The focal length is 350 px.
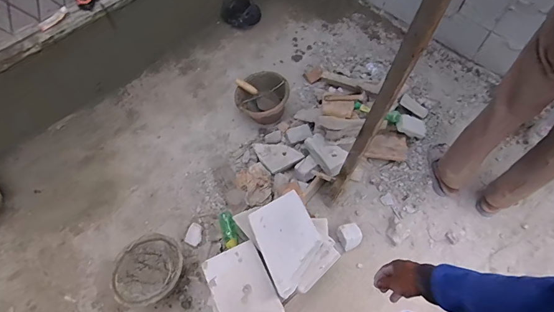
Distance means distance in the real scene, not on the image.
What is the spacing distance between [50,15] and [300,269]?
1529mm

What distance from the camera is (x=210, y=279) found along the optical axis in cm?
122.7

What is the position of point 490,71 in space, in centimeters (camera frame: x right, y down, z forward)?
(129.4, -51.0, 210.2)

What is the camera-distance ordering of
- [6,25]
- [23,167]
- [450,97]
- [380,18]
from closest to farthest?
[6,25], [23,167], [450,97], [380,18]

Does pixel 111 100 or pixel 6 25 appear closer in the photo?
pixel 6 25

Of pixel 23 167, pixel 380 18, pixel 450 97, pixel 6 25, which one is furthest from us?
pixel 380 18

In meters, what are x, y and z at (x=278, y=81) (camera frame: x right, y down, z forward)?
(0.008, -0.372, 1.744)

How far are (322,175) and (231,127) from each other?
23.10 inches

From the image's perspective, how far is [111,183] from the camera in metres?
1.68

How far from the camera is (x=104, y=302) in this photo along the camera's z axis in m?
1.39

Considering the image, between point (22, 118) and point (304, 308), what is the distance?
158.5cm

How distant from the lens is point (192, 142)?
1.76 m

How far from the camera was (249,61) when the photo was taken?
2090mm

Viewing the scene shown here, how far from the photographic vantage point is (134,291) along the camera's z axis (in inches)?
48.62

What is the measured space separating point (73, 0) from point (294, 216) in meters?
1.38

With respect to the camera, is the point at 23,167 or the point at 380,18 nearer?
the point at 23,167

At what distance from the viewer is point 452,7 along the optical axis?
1.96 m

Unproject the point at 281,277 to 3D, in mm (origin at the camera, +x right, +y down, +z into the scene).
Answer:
(16, 417, 1193)

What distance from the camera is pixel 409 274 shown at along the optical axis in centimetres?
61.3

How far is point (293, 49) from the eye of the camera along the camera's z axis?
7.250 feet

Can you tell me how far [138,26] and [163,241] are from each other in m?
1.20

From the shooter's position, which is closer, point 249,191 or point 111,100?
point 249,191

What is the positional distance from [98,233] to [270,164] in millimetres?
816
